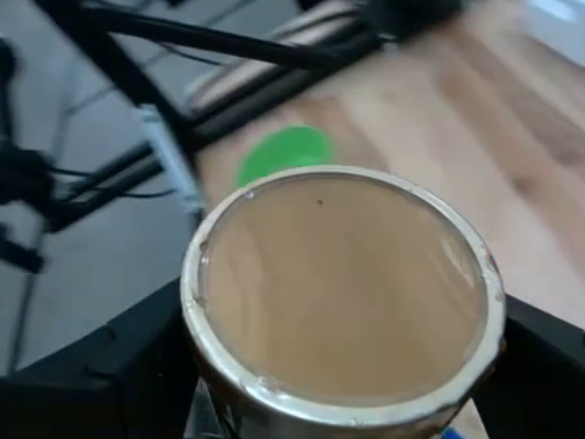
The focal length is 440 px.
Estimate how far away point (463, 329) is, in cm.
7.5
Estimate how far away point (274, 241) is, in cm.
8.9
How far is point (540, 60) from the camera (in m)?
0.466
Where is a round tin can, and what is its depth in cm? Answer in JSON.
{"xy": [340, 290], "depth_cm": 8.2}
